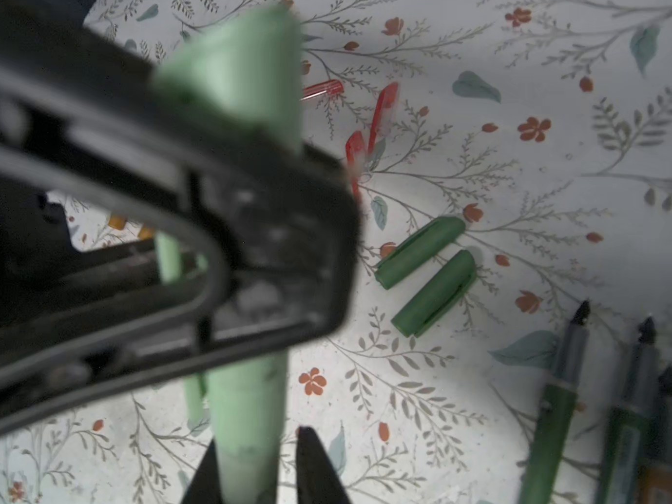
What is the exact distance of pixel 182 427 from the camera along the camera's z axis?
215 millimetres

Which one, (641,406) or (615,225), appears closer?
(641,406)

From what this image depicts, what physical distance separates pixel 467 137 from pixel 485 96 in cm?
3.0

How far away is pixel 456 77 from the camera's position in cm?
25.1

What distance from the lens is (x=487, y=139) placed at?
0.773 feet

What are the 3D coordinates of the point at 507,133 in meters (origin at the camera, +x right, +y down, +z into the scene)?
(0.104, -0.069, 0.234)

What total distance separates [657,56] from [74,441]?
1.510 ft

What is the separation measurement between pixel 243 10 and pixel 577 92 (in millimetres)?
277

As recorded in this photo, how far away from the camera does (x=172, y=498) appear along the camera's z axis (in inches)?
8.00

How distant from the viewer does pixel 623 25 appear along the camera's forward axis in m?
0.240

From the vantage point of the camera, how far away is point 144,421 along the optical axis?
220 millimetres

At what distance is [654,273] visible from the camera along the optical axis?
202 millimetres

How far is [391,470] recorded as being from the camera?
0.192m

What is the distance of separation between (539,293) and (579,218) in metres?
0.046

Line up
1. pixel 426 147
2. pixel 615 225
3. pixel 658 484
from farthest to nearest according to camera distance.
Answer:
1. pixel 426 147
2. pixel 615 225
3. pixel 658 484

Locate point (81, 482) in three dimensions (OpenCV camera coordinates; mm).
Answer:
(-196, 167, 215)

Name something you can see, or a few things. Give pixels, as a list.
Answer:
- pale-green pen [250,398]

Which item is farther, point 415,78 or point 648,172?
point 415,78
